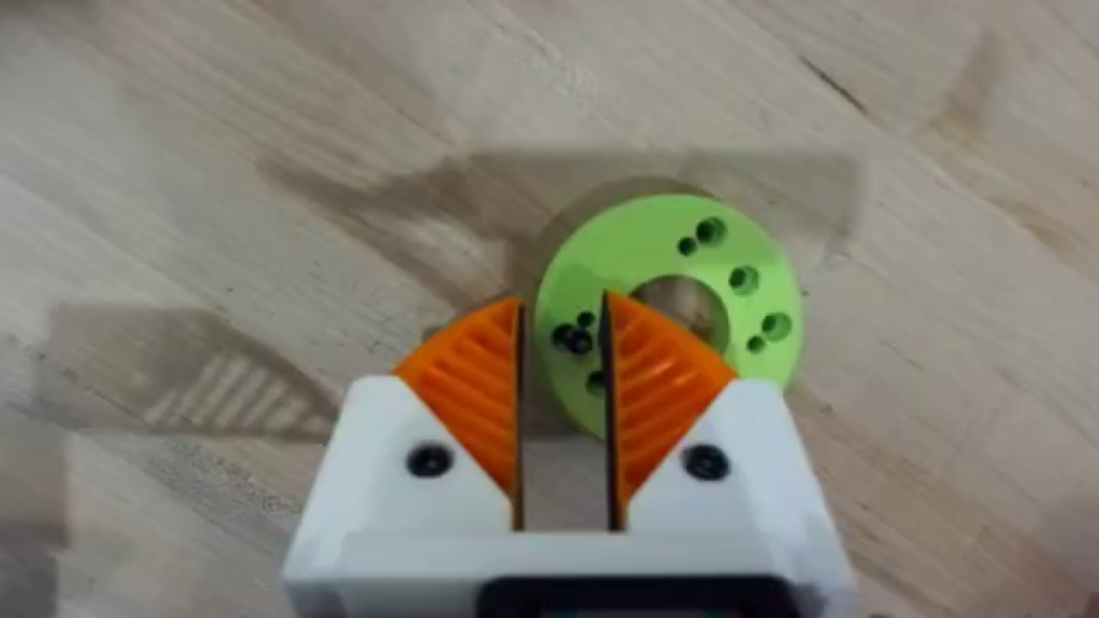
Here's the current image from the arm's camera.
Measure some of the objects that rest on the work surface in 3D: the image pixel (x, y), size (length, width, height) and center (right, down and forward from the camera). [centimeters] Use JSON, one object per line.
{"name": "green ring-shaped disc", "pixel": [627, 246], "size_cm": [8.3, 6.2, 4.3], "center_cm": [3.5, -0.4, 20.0]}

